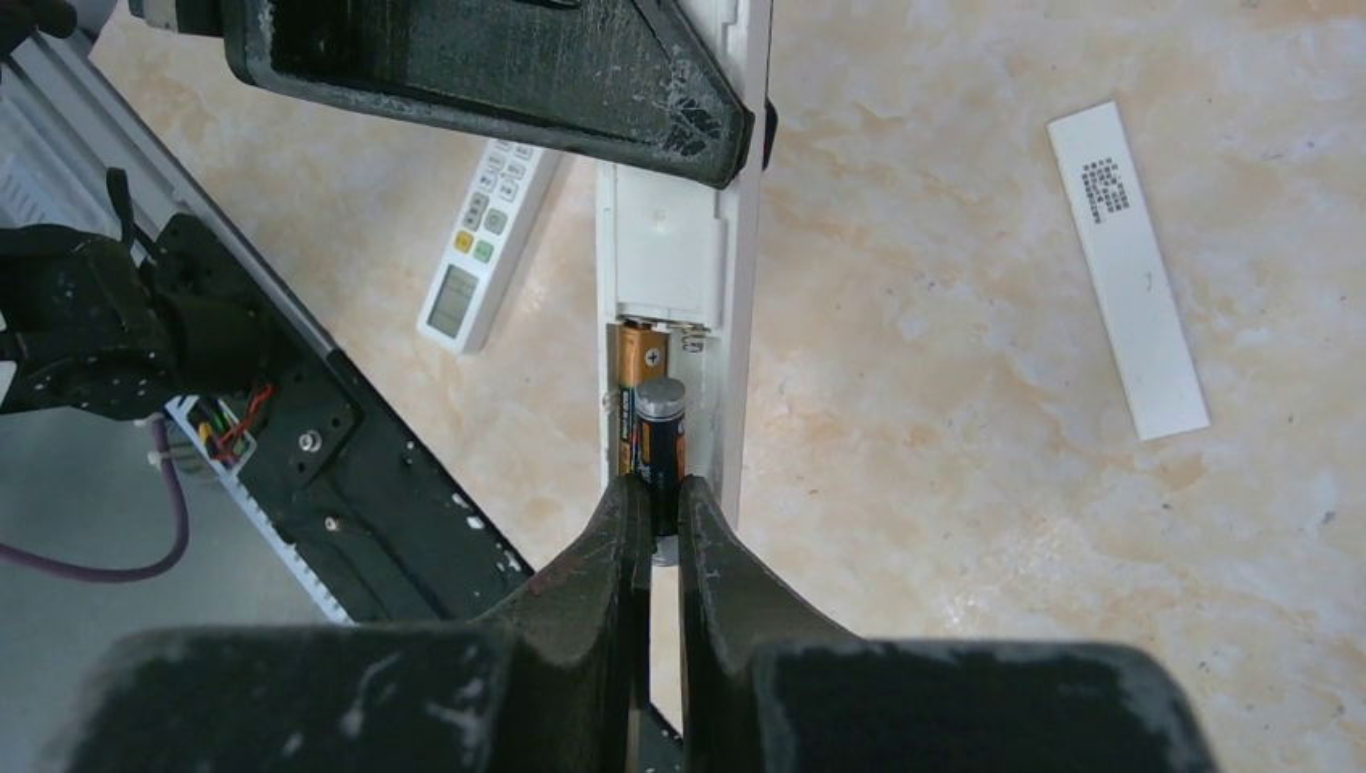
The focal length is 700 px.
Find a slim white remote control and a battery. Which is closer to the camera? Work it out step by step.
Slim white remote control: pixel (509, 184), depth ≈ 37.7 cm
Battery: pixel (661, 393), depth ≈ 13.7 cm
Compare the depths: 13.7 < 37.7
Closer to the camera: battery
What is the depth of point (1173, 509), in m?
0.313
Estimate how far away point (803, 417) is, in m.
0.359
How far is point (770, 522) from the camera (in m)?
0.366
